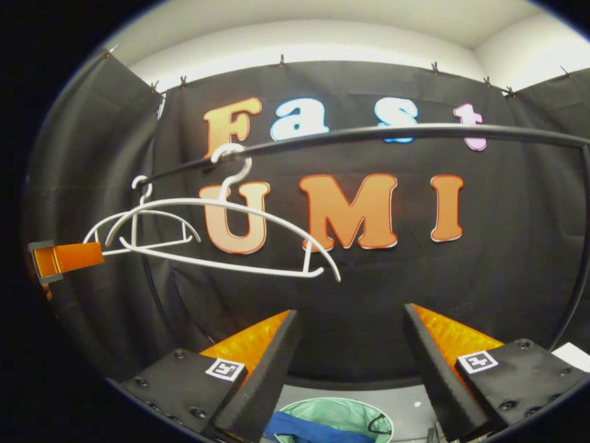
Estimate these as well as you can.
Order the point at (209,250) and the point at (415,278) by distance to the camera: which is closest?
point at (415,278)
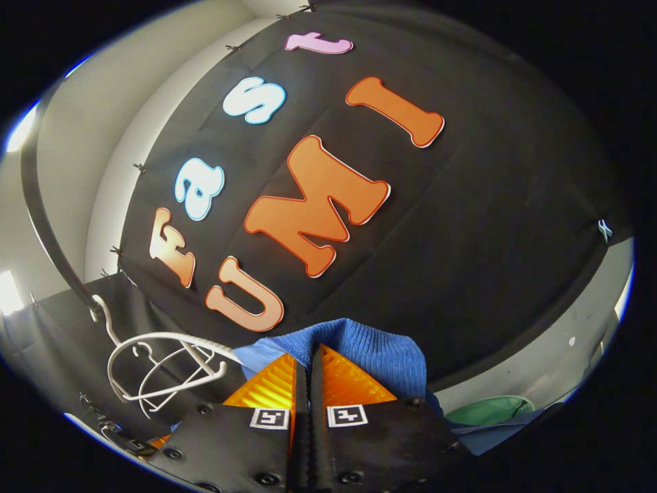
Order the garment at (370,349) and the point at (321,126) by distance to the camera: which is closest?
garment at (370,349)
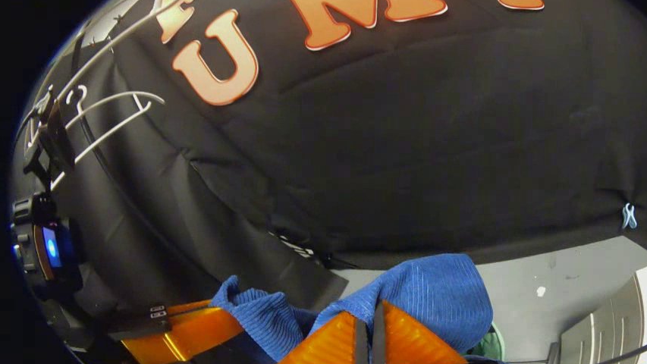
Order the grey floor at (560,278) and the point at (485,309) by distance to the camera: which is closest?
point at (485,309)
